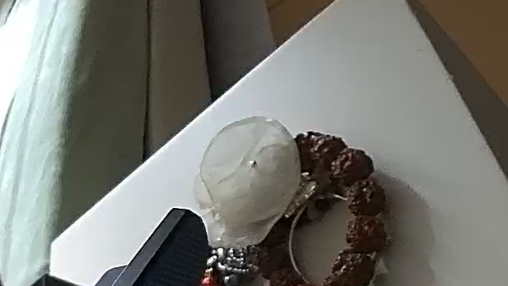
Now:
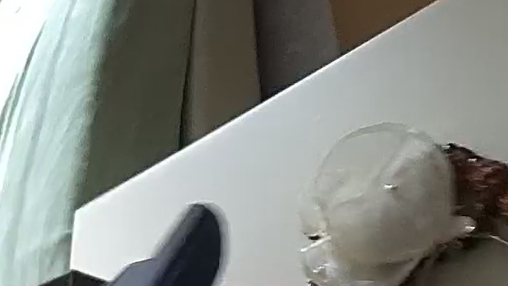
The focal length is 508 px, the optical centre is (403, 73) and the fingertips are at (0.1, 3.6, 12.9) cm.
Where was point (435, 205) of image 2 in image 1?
[286, 173]
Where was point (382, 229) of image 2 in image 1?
[250, 197]
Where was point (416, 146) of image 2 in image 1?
[271, 131]
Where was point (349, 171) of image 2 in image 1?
[225, 155]
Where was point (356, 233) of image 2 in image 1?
[233, 202]
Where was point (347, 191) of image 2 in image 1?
[224, 171]
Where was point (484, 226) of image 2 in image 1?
[331, 189]
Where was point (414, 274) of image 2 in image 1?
[280, 232]
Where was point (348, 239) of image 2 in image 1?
[227, 207]
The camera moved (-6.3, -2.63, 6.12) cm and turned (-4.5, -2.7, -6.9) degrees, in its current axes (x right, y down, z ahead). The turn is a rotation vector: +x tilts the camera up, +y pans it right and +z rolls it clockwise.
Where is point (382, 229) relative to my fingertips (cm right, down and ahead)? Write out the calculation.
In image 1: (250, 197)
Lens distortion: too large to triangulate
Estimated depth ≈ 18.5 cm
Right of the camera ≈ -0.8 cm
Down from the camera ≈ 5.9 cm
Offset = (right, down, depth) - fingertips = (-0.8, 5.9, 18.5) - (0.1, 3.6, 12.9) = (-0.9, 2.3, 5.6) cm
Is that point where the fingertips would close? no
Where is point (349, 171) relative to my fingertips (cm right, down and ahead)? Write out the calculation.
In image 1: (225, 155)
Lens distortion: too large to triangulate
Estimated depth ≈ 19.5 cm
Right of the camera = (x - centre x) * depth / focal length = (349 - 403) * 19.5 / 508 = -2.1 cm
Down from the camera = (y - centre y) * depth / focal length = (171 - 73) * 19.5 / 508 = 3.8 cm
Offset = (right, down, depth) - fingertips = (-2.1, 3.8, 19.5) - (0.1, 3.6, 12.9) = (-2.2, 0.2, 6.6) cm
Is that point where the fingertips would close? no
